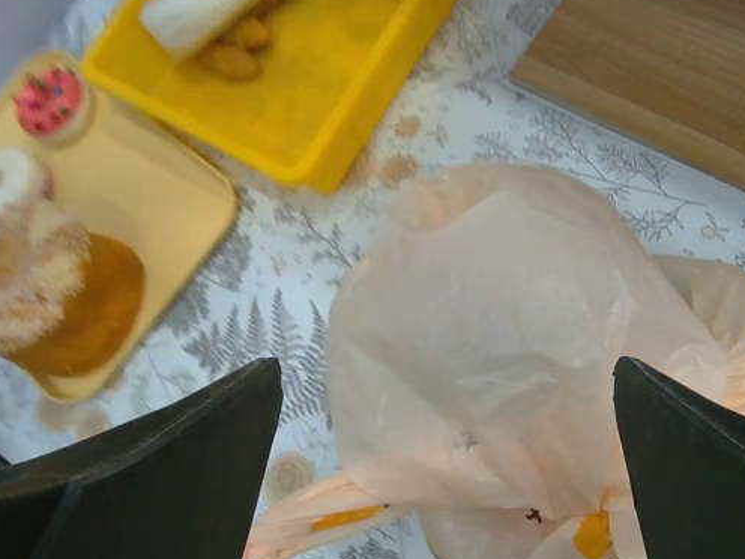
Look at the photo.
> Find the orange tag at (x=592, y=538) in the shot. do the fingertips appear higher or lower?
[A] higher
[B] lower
A
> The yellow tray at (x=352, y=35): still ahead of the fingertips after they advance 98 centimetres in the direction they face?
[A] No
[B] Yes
A
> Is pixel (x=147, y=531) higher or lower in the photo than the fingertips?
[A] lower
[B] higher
A
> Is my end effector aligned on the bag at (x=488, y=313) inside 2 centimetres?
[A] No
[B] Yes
A
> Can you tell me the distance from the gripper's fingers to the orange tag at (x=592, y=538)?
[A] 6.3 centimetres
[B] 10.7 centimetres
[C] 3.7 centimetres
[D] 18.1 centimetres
B
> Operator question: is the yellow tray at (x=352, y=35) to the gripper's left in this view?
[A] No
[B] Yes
B
